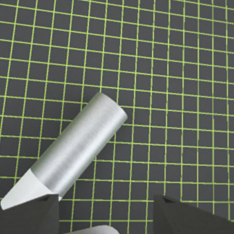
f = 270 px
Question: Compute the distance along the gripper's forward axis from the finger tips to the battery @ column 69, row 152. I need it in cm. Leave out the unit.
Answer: 3.1

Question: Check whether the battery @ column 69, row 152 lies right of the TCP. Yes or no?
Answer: no

